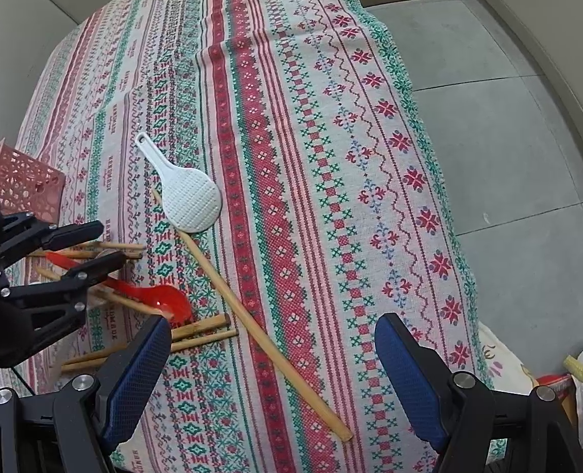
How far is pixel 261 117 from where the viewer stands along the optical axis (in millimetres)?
235

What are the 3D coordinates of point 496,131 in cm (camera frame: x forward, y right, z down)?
(48.1, 39.5, -19.9)

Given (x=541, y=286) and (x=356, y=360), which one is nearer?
(x=356, y=360)

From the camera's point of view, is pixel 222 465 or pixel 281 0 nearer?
pixel 222 465

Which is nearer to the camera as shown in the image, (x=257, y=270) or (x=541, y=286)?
(x=257, y=270)

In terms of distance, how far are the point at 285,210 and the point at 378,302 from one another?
3.40 inches

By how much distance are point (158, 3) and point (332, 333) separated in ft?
1.697

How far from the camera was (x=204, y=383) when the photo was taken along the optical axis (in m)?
0.202

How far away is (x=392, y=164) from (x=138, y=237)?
0.210 m

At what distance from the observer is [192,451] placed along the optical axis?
0.191m

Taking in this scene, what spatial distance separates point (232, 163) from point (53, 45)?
1.016 meters

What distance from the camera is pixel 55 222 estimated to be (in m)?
0.286

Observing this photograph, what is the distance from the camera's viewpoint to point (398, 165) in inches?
7.67

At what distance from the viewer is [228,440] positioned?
0.186 m

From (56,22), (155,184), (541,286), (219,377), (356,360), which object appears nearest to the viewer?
(356,360)

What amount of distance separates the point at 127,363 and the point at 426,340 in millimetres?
160

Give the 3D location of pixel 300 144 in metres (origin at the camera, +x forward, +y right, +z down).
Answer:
(0.221, 0.007, -0.066)

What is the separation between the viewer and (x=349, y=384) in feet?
0.575

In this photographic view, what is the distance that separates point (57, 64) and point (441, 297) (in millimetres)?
734

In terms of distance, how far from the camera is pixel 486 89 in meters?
0.502

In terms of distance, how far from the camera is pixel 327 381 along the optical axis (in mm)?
180

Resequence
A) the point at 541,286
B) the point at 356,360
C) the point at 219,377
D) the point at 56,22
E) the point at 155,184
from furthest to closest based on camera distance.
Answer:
the point at 56,22, the point at 541,286, the point at 155,184, the point at 219,377, the point at 356,360

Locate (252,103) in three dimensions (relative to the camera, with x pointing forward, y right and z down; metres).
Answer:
(0.241, -0.032, -0.110)
